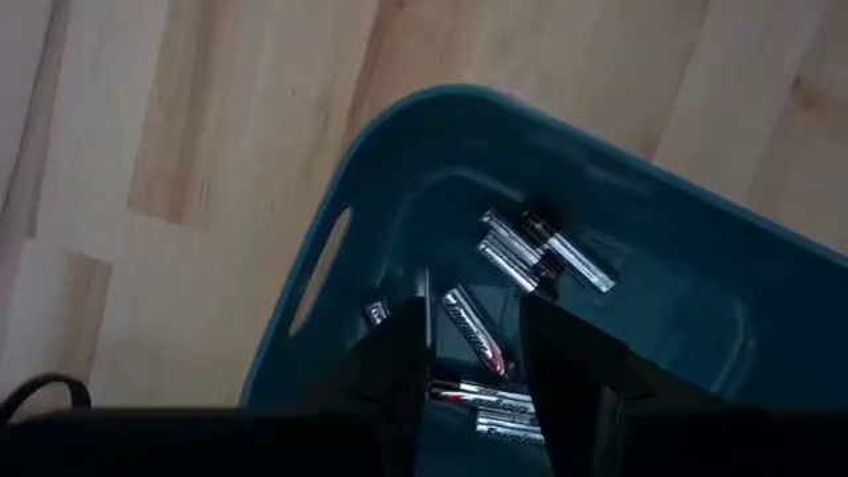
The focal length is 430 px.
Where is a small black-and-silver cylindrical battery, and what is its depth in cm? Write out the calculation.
Pixel: (534, 256)
Edges: (482, 217), (559, 273)
Span in pixels = √((559 - 482)² + (273 - 217)²) = 95 px
Actual span ≈ 4.3 cm
Distance = focal length · actual span / span in pixels = 430 · 4.3 / 95 = 19.5 cm
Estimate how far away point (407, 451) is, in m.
0.079
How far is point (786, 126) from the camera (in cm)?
18.8
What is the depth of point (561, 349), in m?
0.077
